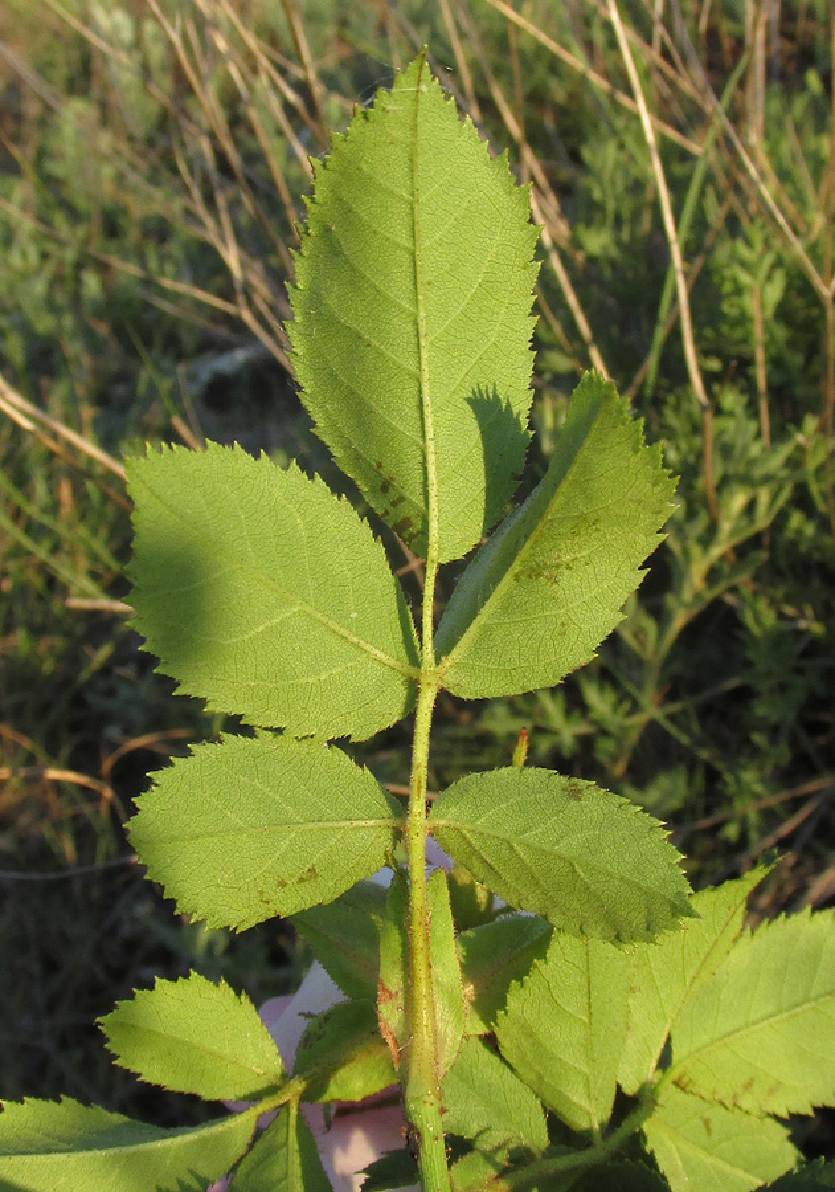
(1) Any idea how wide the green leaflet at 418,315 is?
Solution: 2.0 cm.
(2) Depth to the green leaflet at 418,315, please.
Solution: 12.6 cm.
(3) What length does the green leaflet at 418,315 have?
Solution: 4.1 cm.
